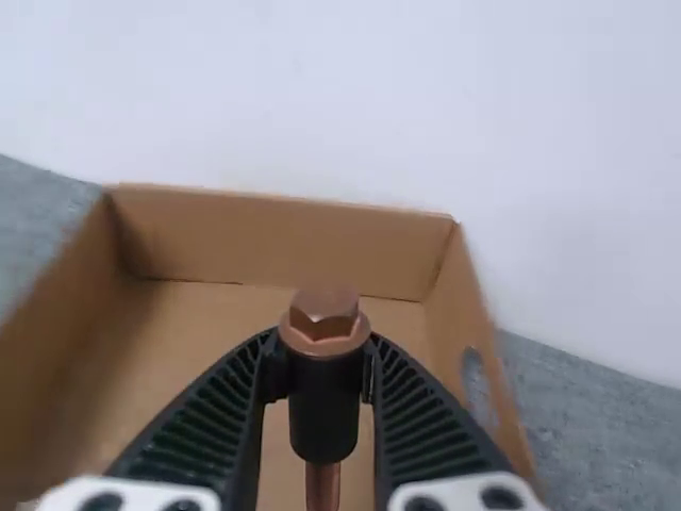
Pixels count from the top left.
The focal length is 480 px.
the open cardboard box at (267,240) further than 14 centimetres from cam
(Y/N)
Y
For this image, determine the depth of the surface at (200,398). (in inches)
4 inches
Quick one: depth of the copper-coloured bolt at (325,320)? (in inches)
4 inches
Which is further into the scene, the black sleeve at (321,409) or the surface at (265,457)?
the surface at (265,457)
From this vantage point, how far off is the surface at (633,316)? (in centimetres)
28 centimetres
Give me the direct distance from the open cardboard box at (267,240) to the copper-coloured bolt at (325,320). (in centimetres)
18 centimetres
